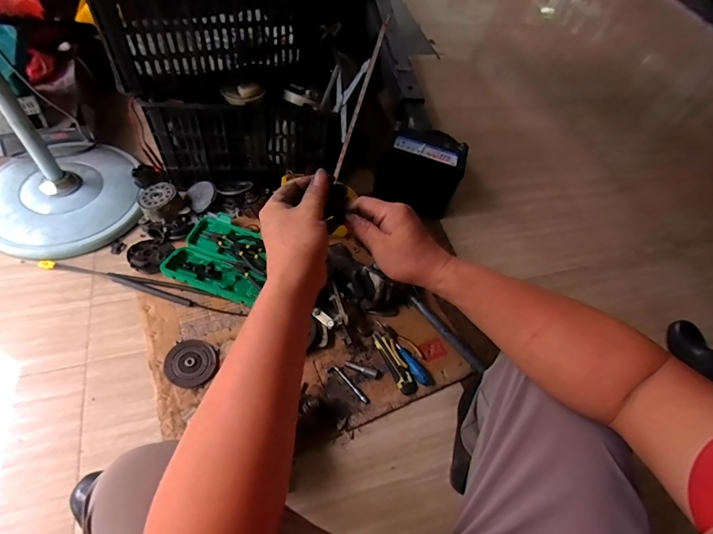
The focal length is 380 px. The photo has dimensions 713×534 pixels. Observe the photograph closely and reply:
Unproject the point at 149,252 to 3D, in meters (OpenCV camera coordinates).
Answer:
(-0.520, -0.036, 0.957)

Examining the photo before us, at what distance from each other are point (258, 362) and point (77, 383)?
0.720 metres

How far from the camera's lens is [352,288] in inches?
38.51

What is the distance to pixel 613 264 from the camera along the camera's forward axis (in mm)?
1283

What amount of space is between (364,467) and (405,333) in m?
0.331

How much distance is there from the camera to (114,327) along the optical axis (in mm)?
866

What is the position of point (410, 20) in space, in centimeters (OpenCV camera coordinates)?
(24.8, -114.1, 175.7)

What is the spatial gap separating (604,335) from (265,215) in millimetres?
340

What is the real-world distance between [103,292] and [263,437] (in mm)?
827

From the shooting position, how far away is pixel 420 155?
1.049 meters

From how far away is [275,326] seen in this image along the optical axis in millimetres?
318

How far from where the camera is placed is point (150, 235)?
3.289 ft

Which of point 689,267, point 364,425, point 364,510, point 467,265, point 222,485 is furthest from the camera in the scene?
point 689,267

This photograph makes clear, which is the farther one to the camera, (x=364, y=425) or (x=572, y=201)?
(x=572, y=201)

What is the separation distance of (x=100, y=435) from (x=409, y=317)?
2.326ft

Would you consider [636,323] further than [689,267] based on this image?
No

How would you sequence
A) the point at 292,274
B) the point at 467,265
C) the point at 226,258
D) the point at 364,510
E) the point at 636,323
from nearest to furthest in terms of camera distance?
the point at 292,274
the point at 467,265
the point at 364,510
the point at 226,258
the point at 636,323

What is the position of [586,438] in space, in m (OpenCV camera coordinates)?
(0.250, 0.187, 0.414)

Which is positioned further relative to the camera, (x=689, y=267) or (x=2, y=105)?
(x=689, y=267)

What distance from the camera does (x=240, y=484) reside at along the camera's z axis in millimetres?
260

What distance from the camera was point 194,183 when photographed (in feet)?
3.601

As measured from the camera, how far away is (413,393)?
88.2 centimetres

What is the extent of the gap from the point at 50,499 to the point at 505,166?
1.593 metres
